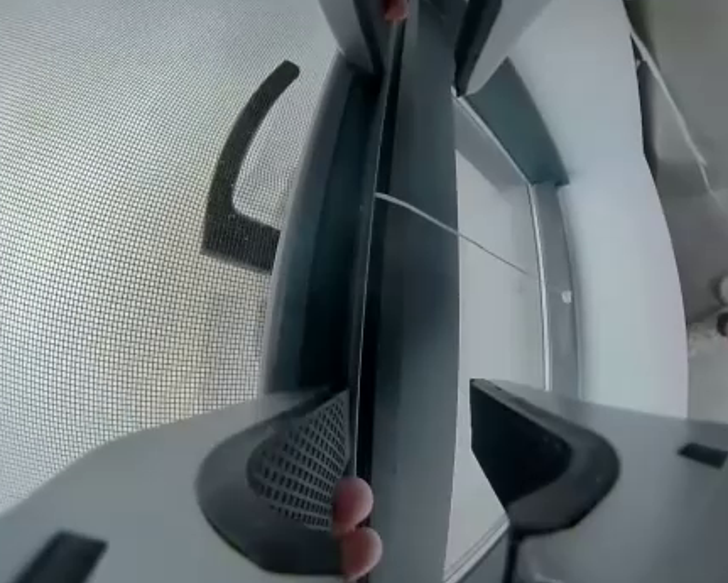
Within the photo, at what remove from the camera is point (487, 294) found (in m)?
0.442

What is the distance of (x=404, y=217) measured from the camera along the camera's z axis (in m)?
0.112

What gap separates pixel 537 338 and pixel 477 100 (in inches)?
23.33

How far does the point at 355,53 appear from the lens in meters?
0.102

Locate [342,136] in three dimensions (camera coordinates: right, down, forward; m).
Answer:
(-0.012, -0.073, 0.109)

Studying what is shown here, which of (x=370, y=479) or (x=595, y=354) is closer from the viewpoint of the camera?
(x=370, y=479)

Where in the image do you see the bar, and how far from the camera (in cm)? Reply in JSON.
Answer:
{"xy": [411, 328], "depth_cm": 11.2}

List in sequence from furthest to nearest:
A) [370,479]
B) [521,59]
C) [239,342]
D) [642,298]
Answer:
[642,298], [521,59], [239,342], [370,479]

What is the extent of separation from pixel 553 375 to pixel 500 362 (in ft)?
0.861

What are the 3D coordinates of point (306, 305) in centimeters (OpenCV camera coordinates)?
(-2.3, 0.5, 10.1)

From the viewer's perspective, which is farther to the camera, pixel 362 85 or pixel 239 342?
pixel 239 342

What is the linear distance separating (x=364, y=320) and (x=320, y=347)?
0.020 metres

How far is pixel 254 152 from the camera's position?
0.162 meters

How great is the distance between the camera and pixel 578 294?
1.807ft

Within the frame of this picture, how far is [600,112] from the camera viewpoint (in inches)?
13.57

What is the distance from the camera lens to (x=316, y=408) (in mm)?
74

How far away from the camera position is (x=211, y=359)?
14.1 centimetres
